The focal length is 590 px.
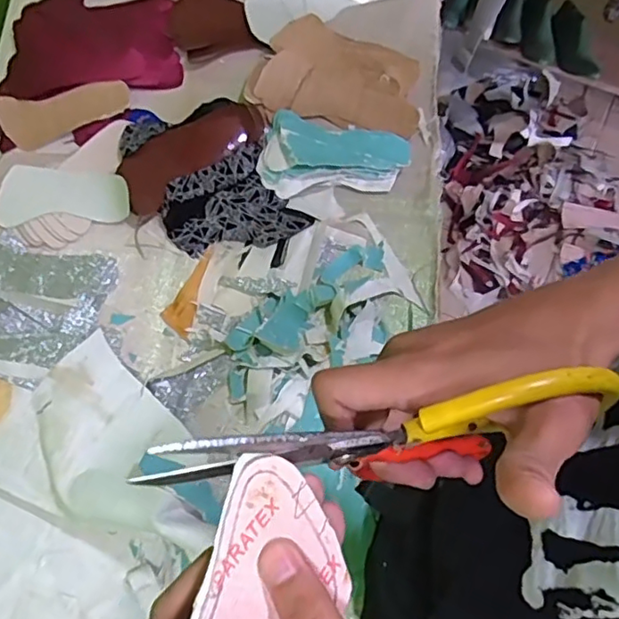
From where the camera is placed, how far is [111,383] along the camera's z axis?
642 mm

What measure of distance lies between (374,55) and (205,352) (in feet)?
1.492

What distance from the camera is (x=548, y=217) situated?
1.629 meters

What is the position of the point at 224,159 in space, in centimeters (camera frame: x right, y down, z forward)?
(-10.7, -18.9, 74.2)

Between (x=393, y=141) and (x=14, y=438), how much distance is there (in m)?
0.571

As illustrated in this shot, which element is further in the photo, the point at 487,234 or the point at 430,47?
the point at 487,234

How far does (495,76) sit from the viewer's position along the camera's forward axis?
171.8 centimetres

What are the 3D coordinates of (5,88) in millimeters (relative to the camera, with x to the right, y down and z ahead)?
(-389, -283, 755)

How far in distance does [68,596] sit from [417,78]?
0.739m

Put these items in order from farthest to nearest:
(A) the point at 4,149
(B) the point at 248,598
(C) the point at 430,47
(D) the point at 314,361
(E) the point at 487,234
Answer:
(E) the point at 487,234 > (C) the point at 430,47 > (A) the point at 4,149 > (D) the point at 314,361 > (B) the point at 248,598

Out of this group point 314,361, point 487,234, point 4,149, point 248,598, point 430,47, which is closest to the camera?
point 248,598

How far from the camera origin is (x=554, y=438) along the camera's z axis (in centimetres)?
22.9

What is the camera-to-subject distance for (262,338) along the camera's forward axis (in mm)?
677

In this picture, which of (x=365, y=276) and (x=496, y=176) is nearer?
(x=365, y=276)

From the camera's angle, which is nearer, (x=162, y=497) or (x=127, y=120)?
(x=162, y=497)

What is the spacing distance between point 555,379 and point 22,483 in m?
0.572

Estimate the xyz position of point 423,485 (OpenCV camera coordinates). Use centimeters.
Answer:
(5.7, 8.8, 29.6)

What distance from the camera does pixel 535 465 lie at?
0.211 m

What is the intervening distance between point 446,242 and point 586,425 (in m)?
1.401

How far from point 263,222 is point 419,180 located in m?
0.216

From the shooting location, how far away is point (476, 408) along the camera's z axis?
0.768 ft

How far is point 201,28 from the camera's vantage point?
0.810m

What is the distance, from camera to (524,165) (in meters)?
1.664
